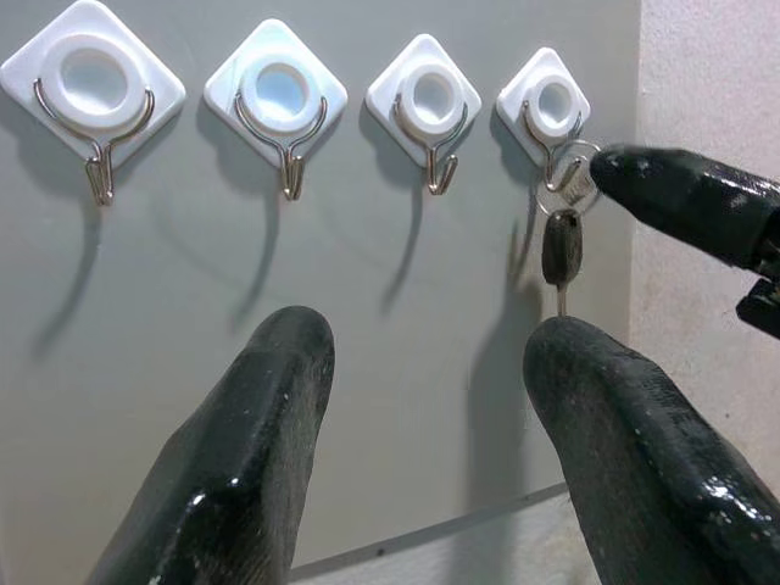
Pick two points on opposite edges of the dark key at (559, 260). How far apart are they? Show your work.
Physical size ~ 2.0 cm
Edge pixels: (541, 260), (581, 260)
Size in pixels = 581 - 541 = 40 px
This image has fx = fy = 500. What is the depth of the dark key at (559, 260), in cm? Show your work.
Distance = focal length * physical size / size in pixels = 500 * 2.0 / 40 = 25.0 cm
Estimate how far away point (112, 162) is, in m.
0.164
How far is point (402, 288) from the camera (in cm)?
21.3
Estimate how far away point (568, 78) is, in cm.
22.5
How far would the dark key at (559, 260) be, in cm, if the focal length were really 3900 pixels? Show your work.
Distance = focal length * physical size / size in pixels = 3900 * 2.0 / 40 = 195.0 cm
